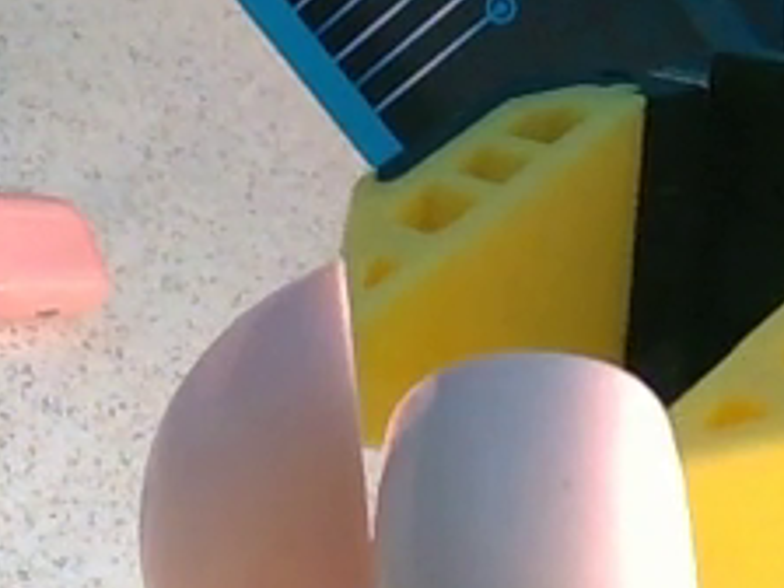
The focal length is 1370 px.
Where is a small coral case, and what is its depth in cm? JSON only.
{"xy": [19, 257], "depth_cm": 43.8}
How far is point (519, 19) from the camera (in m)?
0.75
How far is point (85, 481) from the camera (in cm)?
43.2
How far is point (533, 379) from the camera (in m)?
0.09
